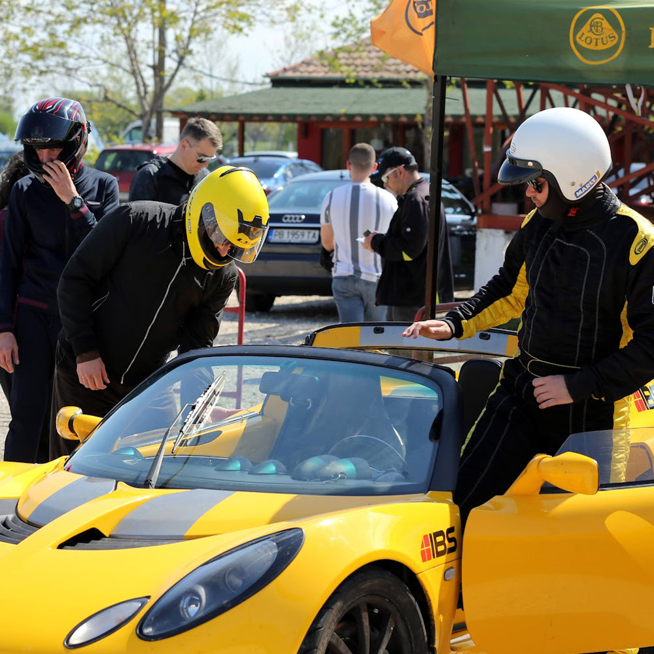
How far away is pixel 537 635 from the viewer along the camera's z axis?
3178mm

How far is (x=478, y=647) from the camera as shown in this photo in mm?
3195

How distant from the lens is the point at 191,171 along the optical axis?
623cm

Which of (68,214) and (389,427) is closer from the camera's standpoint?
(389,427)

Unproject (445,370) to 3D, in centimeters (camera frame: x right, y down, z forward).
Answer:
(42, 15, 371)

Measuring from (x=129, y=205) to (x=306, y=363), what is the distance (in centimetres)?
125

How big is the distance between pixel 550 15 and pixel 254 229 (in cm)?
199

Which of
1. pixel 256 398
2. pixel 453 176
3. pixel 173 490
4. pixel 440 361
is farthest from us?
pixel 453 176

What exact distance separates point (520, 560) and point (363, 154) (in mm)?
5294

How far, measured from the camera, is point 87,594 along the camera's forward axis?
271 cm

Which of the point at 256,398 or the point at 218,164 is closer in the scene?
the point at 256,398

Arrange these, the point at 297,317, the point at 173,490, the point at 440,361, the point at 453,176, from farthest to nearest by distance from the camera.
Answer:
the point at 453,176 > the point at 297,317 > the point at 440,361 > the point at 173,490

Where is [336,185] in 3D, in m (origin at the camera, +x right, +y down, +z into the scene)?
(0.11, -1.66, 12.35)

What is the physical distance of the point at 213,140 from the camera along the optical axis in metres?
6.11

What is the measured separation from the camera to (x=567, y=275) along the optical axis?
3.67 m

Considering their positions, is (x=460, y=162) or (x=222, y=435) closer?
(x=222, y=435)

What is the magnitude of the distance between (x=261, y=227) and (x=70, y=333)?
3.11 feet

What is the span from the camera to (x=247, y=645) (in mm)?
2562

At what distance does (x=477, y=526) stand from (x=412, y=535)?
227mm

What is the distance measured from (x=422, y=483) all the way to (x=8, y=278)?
251 centimetres

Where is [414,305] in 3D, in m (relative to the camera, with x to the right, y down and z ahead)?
(0.63, -0.15, 7.59)

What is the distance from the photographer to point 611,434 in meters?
3.43

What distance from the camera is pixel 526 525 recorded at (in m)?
3.17
